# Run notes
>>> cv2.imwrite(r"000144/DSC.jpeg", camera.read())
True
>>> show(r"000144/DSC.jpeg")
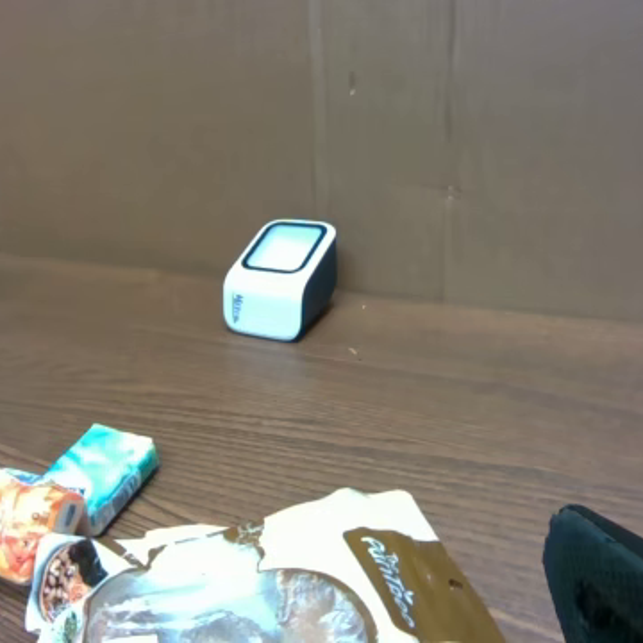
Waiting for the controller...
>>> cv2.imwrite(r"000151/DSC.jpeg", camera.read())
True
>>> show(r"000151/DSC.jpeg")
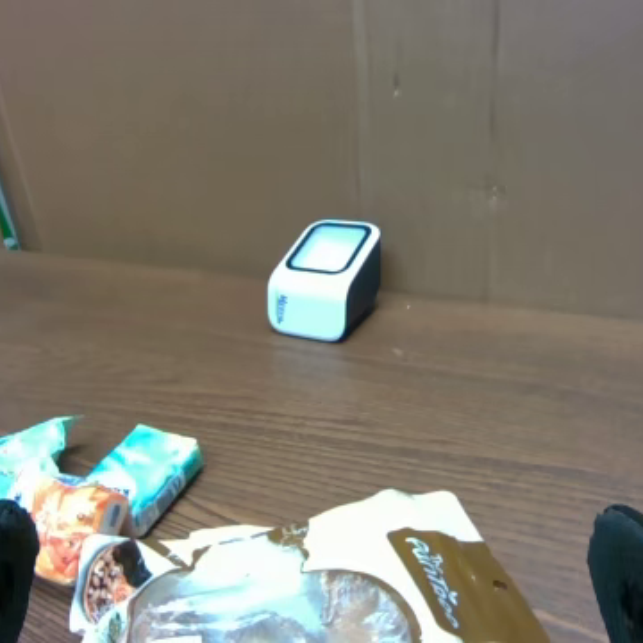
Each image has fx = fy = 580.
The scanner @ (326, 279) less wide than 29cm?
Yes.
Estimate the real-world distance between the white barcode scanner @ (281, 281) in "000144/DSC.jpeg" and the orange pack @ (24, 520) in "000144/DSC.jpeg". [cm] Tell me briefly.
roughly 32.2cm
